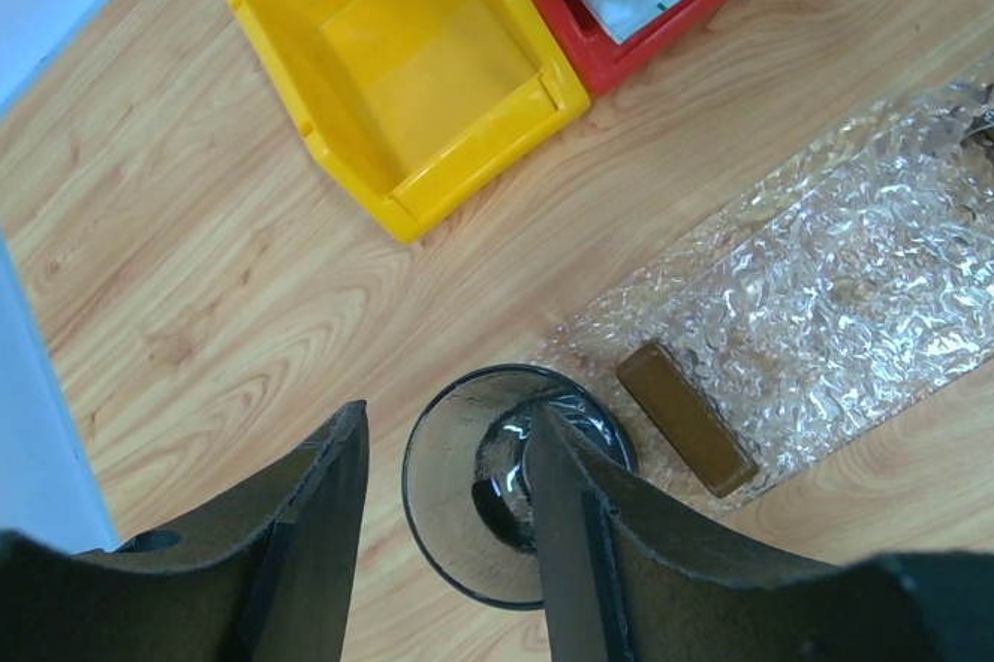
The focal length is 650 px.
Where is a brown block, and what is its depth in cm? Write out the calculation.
Pixel: (672, 402)
Endpoints: (632, 353), (739, 485)
Size in the image = sqrt((739 - 632)^2 + (485 - 353)^2) = 170 px
True size: about 5.8 cm
Distance = focal length * true size / size in the image = 650 * 5.8 / 170 = 22.2 cm
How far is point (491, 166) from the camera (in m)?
0.325
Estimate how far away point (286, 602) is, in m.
0.073
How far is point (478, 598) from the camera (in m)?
0.219
